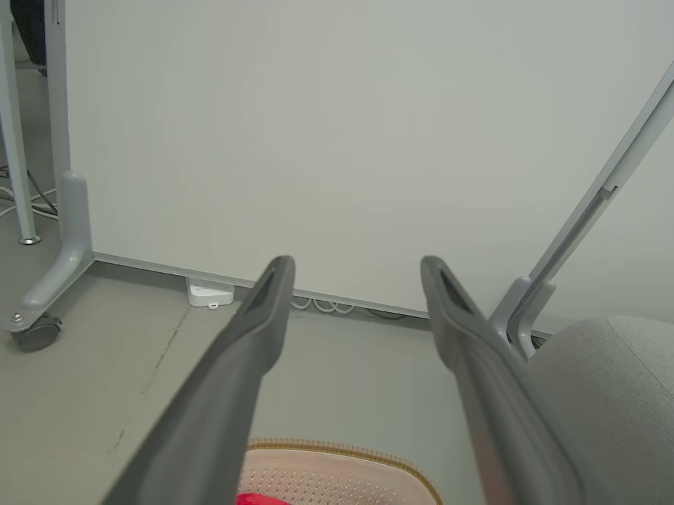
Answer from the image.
Please report the distance between the lens and the spot at pixel [141, 236]. Answer in millimeters. Tell me briefly. -> About 698 millimeters.
how far away is the spot at pixel [629, 483] from the camera in this shot
Answer in millimeters. Tell me briefly. -> 399 millimeters.
Estimate the distance that separates the spot at pixel [141, 236] and the spot at pixel [412, 387]. Answer in millimeters. Answer in a sentence. -> That's roughly 632 millimeters.
How far does the spot at pixel [412, 387] lie from the point of view of this shot in millimeters? Tell me briefly. -> Depth: 741 millimeters.
what depth is the spot at pixel [641, 376] at
Answer in millimeters. Tell me briefly. -> 443 millimeters from the camera.
From the camera's point of view, is the spot at pixel [620, 27] more than 250 millimeters away? -> Yes
How far off is the spot at pixel [519, 118] from whoever took this picture in millimeters? Tell me briefly. -> Maybe 583 millimeters.
